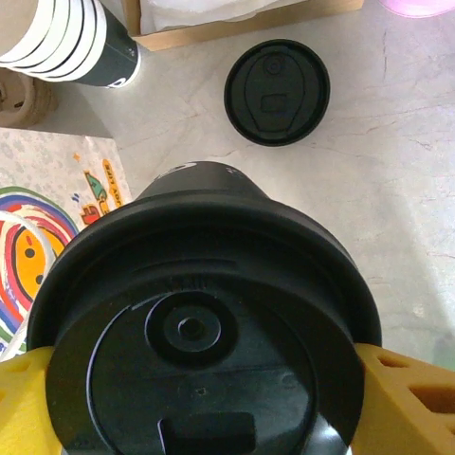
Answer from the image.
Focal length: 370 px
[INFO] estimated width of the round black plastic lid located at (277, 84) (centimetres): 9
